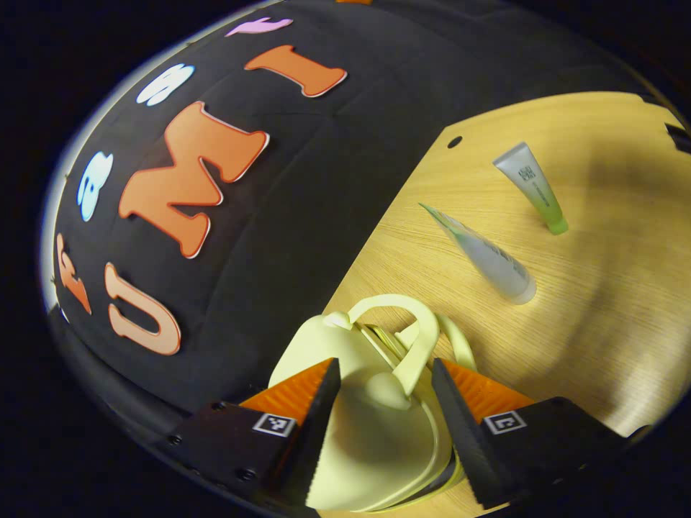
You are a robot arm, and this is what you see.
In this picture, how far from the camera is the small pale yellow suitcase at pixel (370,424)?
~0.098 meters.
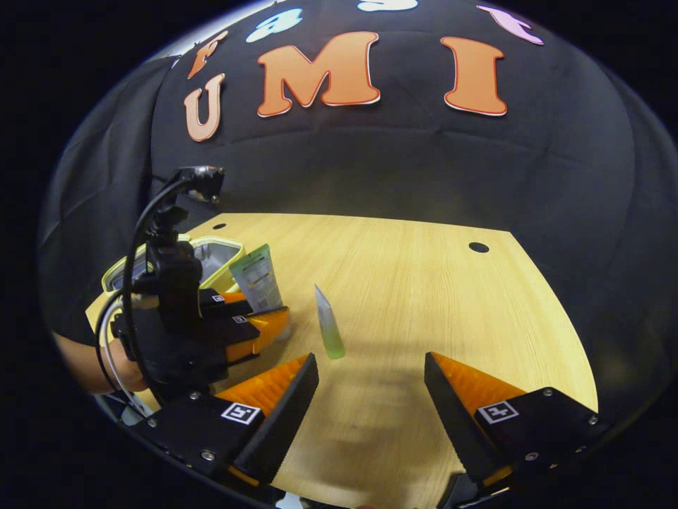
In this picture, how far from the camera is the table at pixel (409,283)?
~0.426 meters.
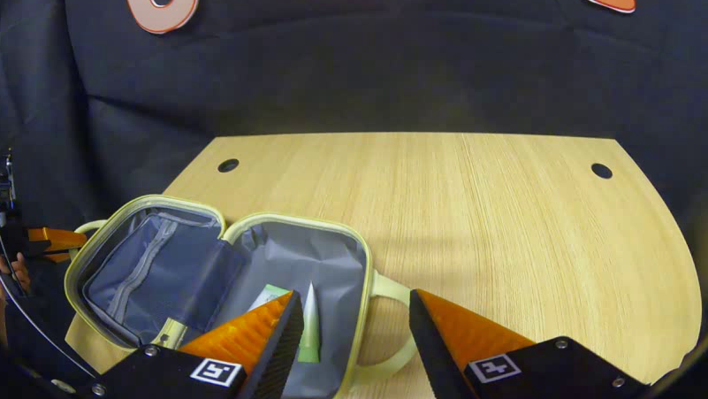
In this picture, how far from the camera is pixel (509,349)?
~0.083 meters.
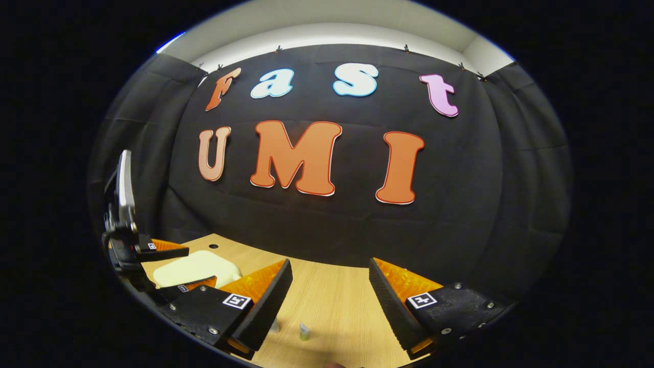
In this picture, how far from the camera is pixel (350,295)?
~0.502 meters.
